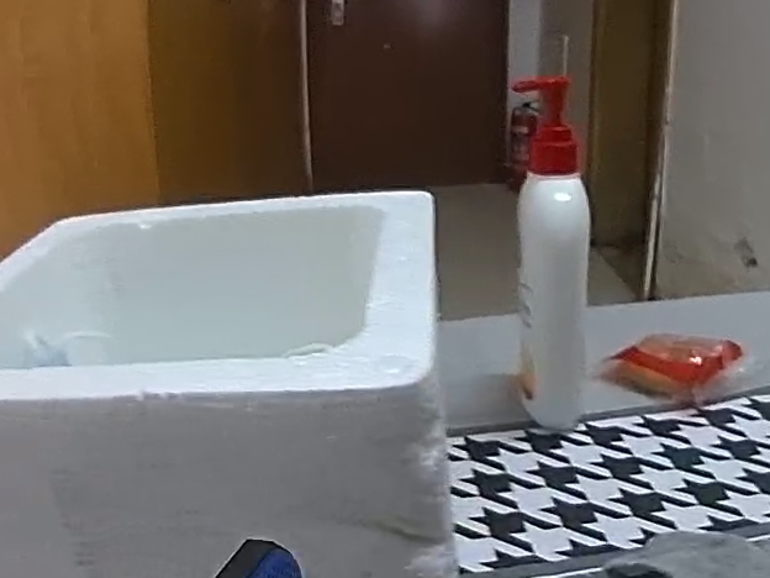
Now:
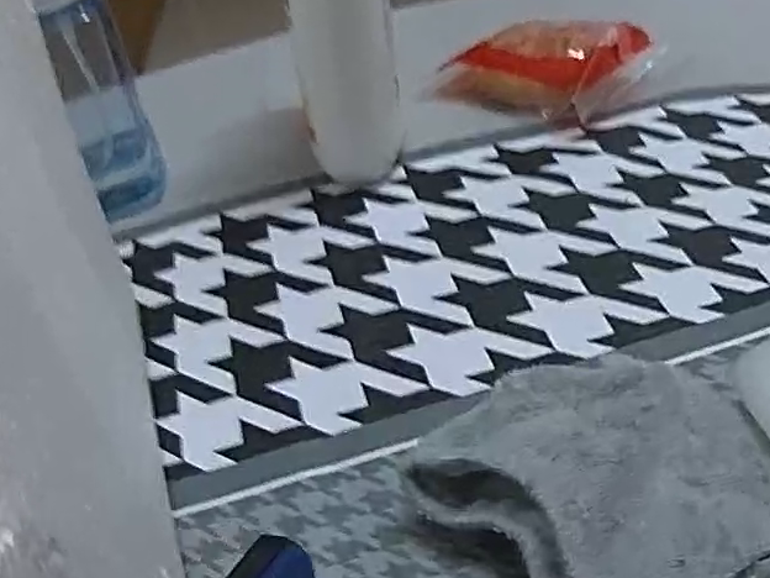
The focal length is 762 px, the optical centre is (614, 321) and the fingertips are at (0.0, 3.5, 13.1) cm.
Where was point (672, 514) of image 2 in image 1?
out of view
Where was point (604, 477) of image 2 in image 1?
out of view
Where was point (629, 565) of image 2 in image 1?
out of view
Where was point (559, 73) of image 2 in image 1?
[684, 373]
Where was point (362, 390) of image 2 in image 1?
[568, 542]
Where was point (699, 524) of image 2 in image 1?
out of view
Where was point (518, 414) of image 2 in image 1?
[663, 551]
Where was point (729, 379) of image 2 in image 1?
out of view
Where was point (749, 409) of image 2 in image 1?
out of view
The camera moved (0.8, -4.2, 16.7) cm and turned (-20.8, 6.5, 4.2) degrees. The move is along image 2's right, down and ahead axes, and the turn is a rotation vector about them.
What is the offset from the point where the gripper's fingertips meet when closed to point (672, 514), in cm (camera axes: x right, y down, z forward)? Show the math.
In image 1: out of view, so can't triangulate
Estimated depth ≈ 16.1 cm
Right of the camera = (x - centre x) · depth / focal length = (672 - 614) · 16.1 / 762 = 1.2 cm
Down from the camera = (y - centre y) · depth / focal length = (514 - 321) · 16.1 / 762 = 4.1 cm
From the fingertips = (right, down, depth) - fingertips = (1.2, 4.1, 16.1) - (0.0, 3.5, 13.1) = (1.2, 0.6, 3.0) cm
Is that point where the fingertips would close? no
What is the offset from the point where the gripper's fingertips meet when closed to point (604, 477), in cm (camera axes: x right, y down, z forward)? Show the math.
In image 1: out of view, so can't triangulate
Estimated depth ≈ 15.8 cm
Right of the camera = (x - centre x) · depth / focal length = (604 - 614) · 15.8 / 762 = -0.2 cm
Down from the camera = (y - centre y) · depth / focal length = (477 - 321) · 15.8 / 762 = 3.2 cm
From the fingertips = (right, down, depth) - fingertips = (-0.2, 3.2, 15.8) - (0.0, 3.5, 13.1) = (-0.2, -0.3, 2.7) cm
Is that point where the fingertips would close? no
